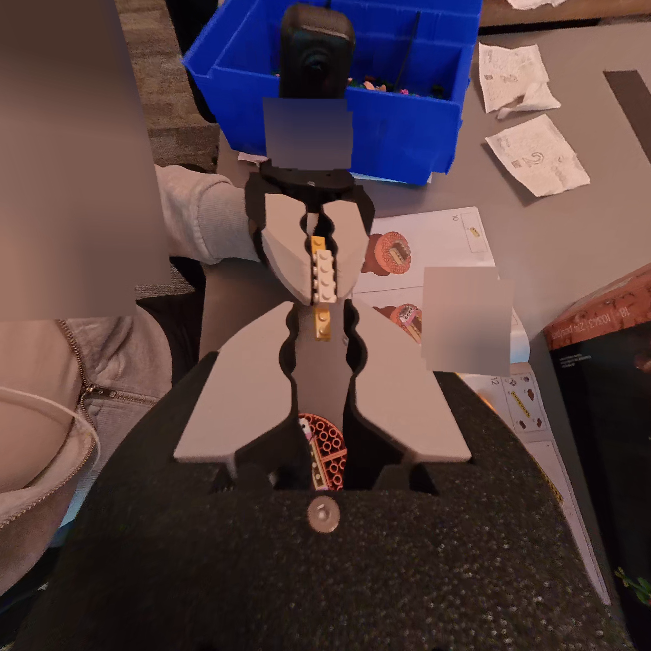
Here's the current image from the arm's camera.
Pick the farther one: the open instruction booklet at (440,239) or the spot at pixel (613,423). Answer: the open instruction booklet at (440,239)
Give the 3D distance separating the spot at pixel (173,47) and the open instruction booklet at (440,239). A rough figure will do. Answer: 215 centimetres
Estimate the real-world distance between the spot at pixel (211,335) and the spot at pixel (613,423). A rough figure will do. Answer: 37 centimetres
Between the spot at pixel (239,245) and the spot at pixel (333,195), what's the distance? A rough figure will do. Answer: 13 centimetres
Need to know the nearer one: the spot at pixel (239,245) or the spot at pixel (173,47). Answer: the spot at pixel (239,245)
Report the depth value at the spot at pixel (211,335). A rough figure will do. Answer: 30 centimetres
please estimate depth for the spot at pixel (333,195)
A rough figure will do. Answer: 20 centimetres
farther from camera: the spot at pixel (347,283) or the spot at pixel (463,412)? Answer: the spot at pixel (347,283)
